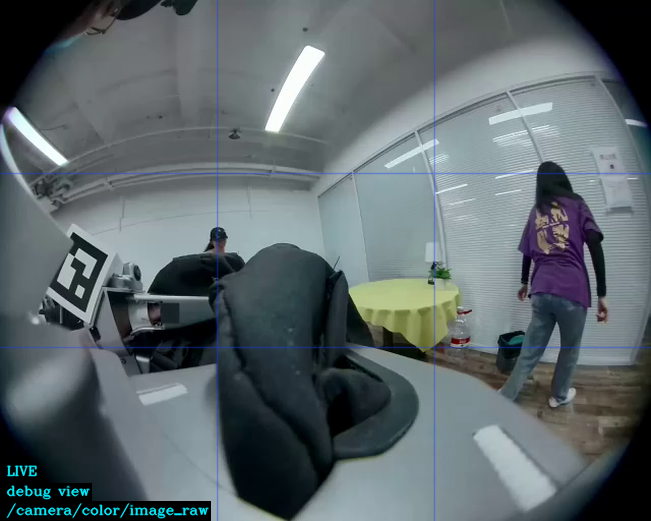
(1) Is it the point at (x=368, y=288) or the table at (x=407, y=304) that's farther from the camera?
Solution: the point at (x=368, y=288)
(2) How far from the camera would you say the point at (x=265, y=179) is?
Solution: 295 cm
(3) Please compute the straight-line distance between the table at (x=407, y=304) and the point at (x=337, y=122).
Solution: 327 cm
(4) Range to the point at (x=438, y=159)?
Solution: 123 cm
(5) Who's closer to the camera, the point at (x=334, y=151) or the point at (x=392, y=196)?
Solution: the point at (x=392, y=196)
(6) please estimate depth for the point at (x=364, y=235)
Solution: 230 cm
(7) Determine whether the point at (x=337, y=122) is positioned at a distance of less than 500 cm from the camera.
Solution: yes
